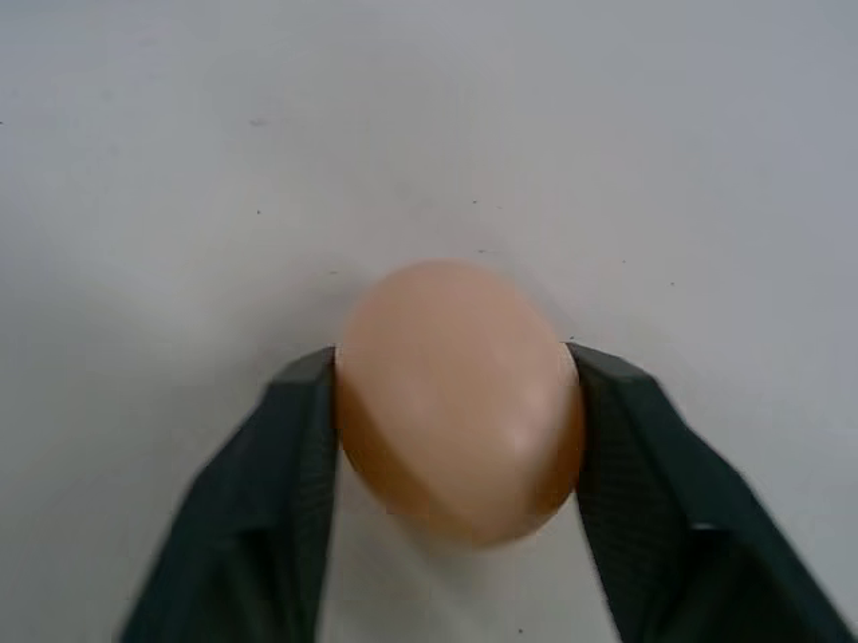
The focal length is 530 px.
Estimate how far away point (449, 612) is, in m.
0.085
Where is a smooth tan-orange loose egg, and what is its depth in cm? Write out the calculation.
Position in the image: (459, 401)
Opposite edges: (367, 291), (549, 518)
Apparent size = √((549 - 367)² + (518 - 291)²) = 291 px
Actual size ≈ 4.6 cm
Depth = focal length × actual size / apparent size = 530 × 4.6 / 291 = 8.4 cm
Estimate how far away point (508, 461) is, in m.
0.075
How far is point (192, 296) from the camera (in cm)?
12.7
